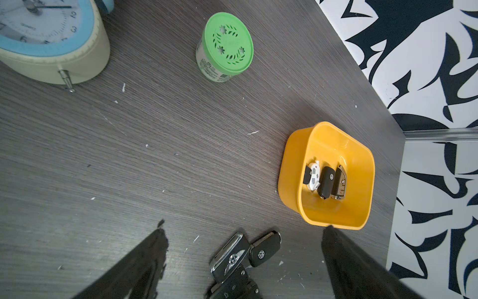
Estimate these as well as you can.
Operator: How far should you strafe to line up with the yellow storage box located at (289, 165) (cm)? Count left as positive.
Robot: -8.1
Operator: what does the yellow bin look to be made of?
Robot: Smooth plastic, by the look of it
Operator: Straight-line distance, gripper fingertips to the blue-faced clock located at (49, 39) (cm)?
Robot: 19.5
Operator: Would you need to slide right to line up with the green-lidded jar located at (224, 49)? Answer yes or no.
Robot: no
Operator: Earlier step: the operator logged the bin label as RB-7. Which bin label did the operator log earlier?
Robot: The logged bin label was RB-7.
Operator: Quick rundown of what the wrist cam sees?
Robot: A dark wood-look surface holds a blue and cream dial clock, a small container with a green lid, and a yellow bin with a few small items inside. Dark gripper parts show along the bottom edge, and black-and-white patterned material is on the right.
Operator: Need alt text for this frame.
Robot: Wrist-camera view of a dark tabletop with a clock, a green-lidded container and a yellow bin.
